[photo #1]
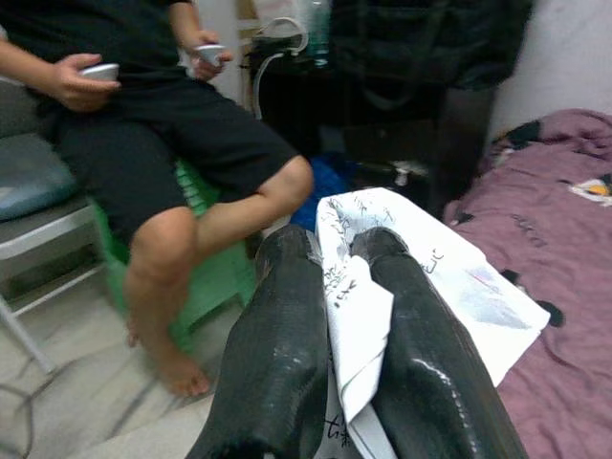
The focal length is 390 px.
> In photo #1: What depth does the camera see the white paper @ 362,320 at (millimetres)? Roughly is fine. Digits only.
63
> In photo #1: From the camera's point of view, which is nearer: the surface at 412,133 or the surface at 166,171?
surface at 166,171
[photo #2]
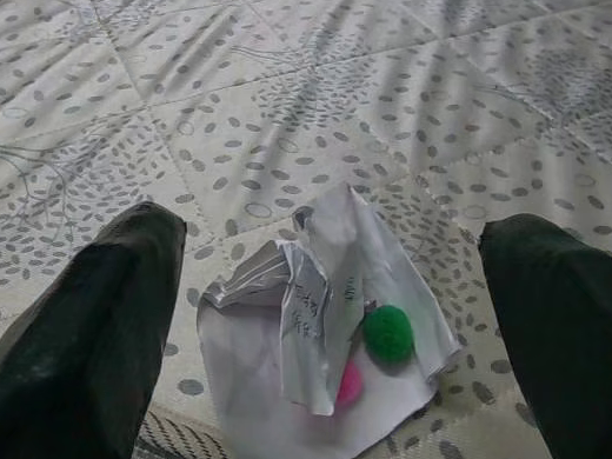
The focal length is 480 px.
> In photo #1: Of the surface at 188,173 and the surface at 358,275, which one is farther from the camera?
surface at 188,173
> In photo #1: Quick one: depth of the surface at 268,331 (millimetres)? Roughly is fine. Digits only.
58
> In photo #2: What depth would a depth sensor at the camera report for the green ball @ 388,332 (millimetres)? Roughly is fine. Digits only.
170
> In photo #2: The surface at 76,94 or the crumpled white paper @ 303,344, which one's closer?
crumpled white paper @ 303,344
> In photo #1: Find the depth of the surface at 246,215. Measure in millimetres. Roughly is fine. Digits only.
919
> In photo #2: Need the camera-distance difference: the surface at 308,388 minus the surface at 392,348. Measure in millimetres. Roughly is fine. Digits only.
-27
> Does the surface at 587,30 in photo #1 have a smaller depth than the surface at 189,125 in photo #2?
no
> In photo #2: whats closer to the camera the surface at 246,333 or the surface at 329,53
surface at 246,333
